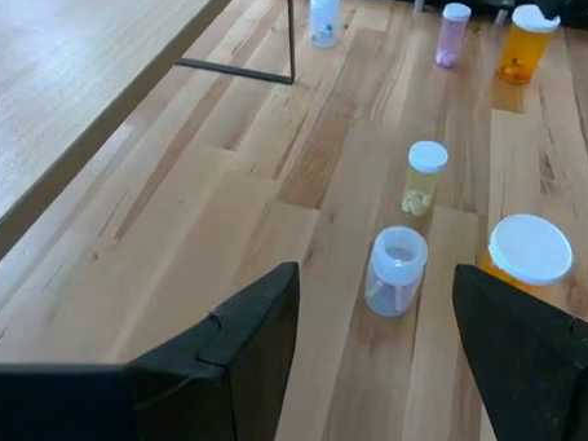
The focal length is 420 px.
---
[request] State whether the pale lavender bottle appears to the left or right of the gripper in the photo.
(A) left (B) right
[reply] (B)
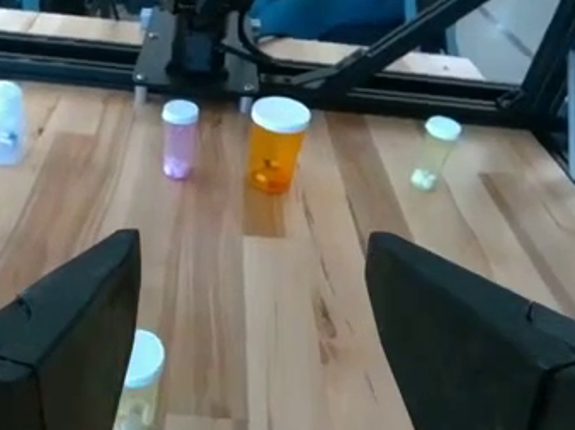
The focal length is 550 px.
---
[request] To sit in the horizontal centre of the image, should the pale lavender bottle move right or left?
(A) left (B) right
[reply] (B)
